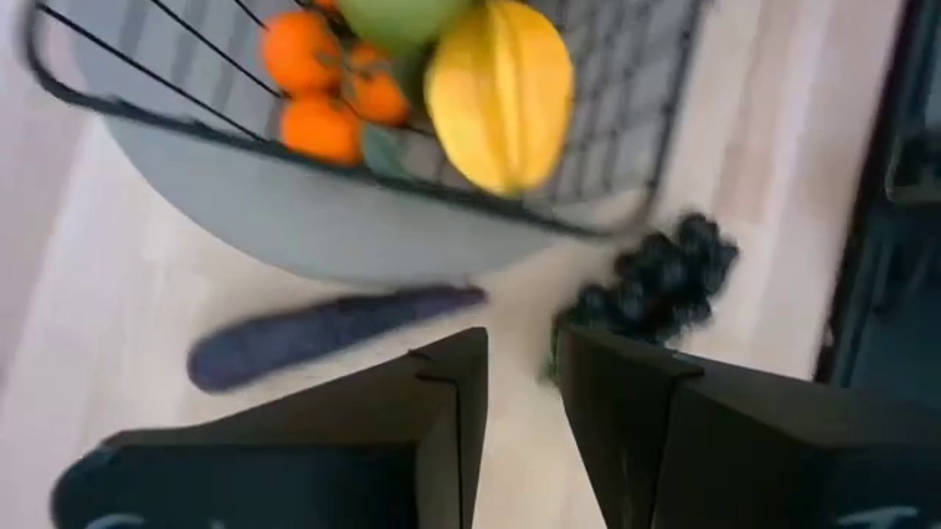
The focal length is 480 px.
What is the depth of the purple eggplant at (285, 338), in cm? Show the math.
Physical size: about 17.4 cm
Opposite edges: (188, 371), (443, 286)
Apparent size = sqrt((443 - 188)^2 + (371 - 286)^2) = 269 px
Distance from the camera = focal length * physical size / apparent size = 480 * 17.4 / 269 = 31.0 cm
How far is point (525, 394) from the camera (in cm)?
35.0
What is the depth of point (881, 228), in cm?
35.5
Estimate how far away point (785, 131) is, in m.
0.36
